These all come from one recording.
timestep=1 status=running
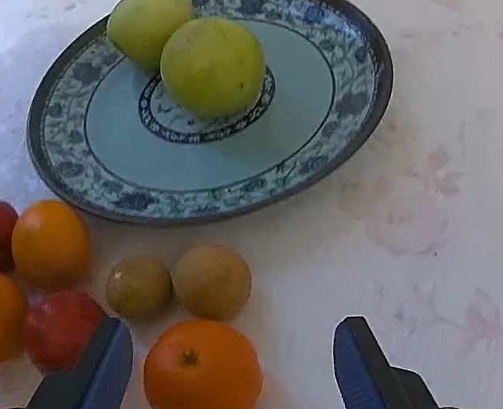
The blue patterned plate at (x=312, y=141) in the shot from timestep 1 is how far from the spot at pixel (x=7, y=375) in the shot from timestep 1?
15.7 centimeters.
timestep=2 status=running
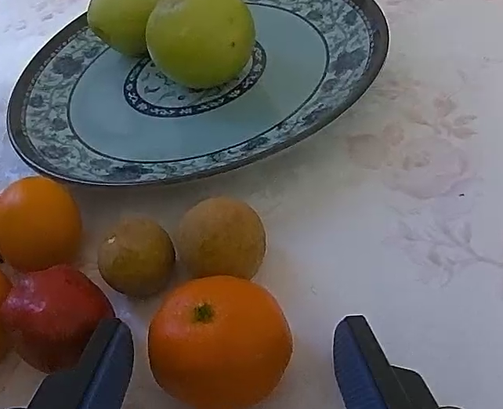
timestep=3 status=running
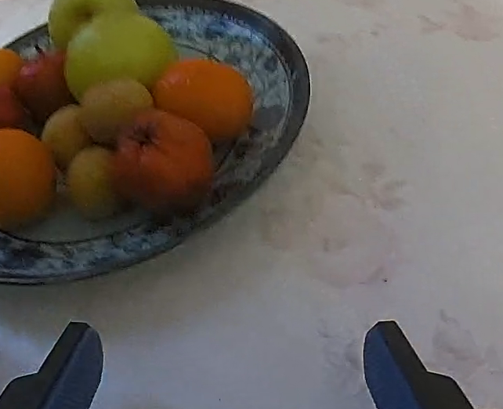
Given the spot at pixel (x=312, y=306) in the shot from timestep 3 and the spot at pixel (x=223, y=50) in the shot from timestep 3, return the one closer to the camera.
The spot at pixel (x=312, y=306) in the shot from timestep 3.
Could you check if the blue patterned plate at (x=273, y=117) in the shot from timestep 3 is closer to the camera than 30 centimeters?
Yes.
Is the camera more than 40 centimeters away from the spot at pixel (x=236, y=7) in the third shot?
No.
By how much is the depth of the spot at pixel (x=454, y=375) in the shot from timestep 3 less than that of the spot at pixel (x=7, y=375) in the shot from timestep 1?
4.1 centimeters.
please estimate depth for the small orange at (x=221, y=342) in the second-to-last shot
10.7 centimeters.
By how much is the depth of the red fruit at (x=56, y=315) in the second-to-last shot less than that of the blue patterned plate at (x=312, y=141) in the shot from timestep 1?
8.0 centimeters.
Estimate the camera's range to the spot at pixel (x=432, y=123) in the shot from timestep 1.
20.7 centimeters.
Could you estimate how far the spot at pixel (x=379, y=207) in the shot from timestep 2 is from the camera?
15.6 centimeters.
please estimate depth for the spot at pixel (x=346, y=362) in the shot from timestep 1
10.8 centimeters.
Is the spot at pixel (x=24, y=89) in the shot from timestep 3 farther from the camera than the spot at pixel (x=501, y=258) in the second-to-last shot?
Yes.
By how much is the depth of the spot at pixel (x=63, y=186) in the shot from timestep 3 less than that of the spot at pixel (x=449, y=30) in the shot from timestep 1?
7.1 centimeters.
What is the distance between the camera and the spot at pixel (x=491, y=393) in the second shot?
11.1 centimeters.
